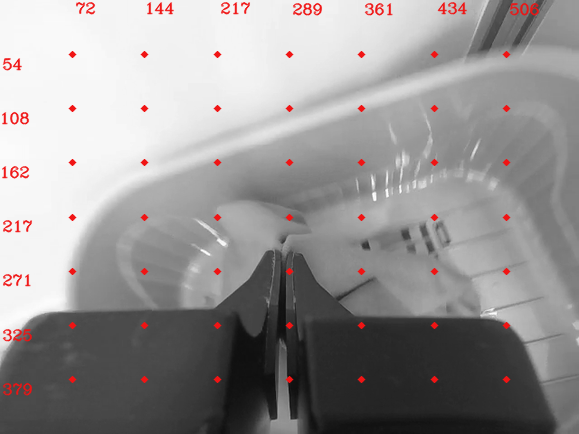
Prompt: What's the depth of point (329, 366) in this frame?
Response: Depth: 1.3 in.

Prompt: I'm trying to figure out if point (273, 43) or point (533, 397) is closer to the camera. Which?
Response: Closer: point (533, 397)

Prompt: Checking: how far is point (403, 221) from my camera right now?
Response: It's about 14.2 in away.

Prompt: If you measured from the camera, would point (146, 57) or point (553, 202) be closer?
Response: Point (146, 57) is closest.

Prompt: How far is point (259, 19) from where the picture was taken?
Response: Close to 7.8 in.

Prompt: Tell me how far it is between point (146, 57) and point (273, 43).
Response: Close to 3.0 in.

